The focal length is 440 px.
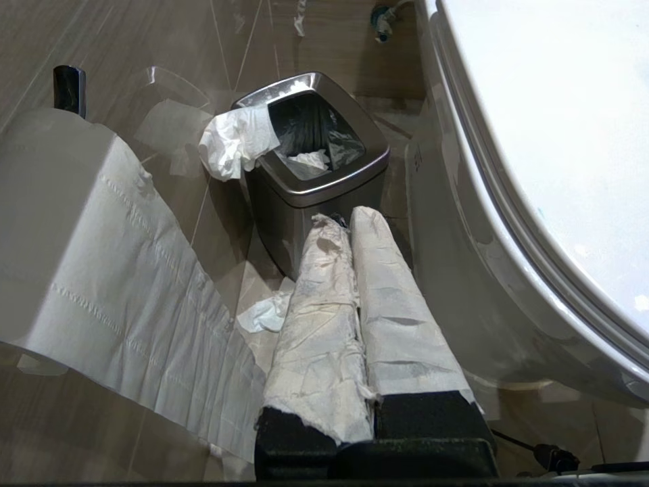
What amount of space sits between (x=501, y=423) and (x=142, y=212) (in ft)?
2.266

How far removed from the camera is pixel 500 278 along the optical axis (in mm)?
427

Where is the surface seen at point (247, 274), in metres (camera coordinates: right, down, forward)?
(-0.158, 0.062, 0.887)

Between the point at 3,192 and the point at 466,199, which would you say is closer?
the point at 3,192

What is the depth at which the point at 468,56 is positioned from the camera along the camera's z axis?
18.93 inches

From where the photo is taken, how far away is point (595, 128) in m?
0.422

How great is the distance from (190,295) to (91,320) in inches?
4.55

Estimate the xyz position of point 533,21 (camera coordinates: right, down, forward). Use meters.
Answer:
(0.238, -0.254, 0.517)

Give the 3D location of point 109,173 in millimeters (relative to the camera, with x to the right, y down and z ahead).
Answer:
(-100, -33, 201)

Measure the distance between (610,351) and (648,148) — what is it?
0.193 m

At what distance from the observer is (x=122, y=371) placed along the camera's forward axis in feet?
0.708

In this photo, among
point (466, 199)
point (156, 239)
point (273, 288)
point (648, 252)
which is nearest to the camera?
point (156, 239)

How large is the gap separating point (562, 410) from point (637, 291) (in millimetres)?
471

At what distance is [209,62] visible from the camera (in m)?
0.594

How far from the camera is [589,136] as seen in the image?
0.416 m

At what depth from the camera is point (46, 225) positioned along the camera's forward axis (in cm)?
17.3

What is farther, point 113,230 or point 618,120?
point 618,120

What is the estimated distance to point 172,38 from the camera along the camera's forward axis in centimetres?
47.1

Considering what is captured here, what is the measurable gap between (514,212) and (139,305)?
1.047ft

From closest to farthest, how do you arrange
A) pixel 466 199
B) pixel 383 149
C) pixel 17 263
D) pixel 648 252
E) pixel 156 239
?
pixel 17 263, pixel 156 239, pixel 648 252, pixel 466 199, pixel 383 149

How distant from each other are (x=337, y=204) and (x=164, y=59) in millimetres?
302

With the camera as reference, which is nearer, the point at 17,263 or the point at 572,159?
the point at 17,263

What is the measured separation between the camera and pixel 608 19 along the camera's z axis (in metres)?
0.515
